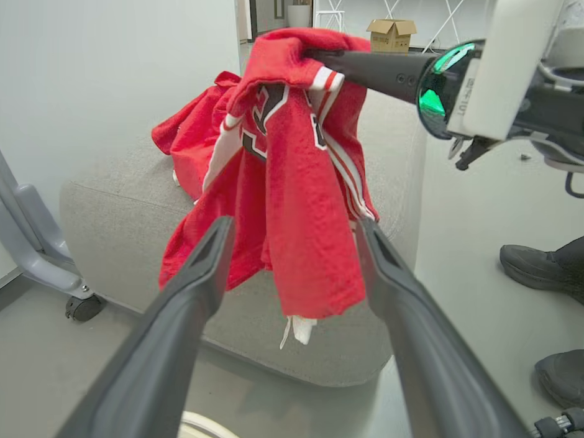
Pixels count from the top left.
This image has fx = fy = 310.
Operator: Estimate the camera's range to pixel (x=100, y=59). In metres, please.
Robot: 0.713
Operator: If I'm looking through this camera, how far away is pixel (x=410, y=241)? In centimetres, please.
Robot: 38.4
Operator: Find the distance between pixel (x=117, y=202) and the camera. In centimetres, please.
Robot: 41.8
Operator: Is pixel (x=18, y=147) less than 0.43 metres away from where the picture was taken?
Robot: No
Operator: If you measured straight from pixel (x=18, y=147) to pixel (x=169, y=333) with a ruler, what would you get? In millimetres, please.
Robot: 766
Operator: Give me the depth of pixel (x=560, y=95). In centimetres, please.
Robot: 13.0
